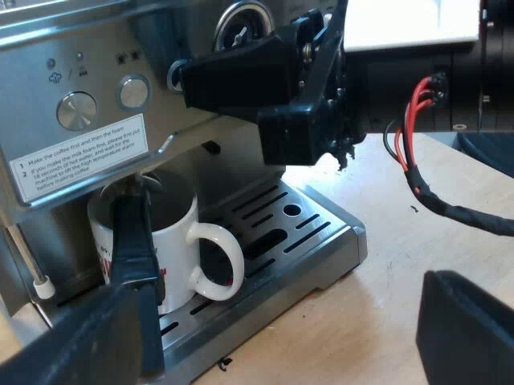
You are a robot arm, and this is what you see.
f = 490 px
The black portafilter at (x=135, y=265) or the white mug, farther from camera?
white mug
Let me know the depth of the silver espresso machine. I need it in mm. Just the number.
230
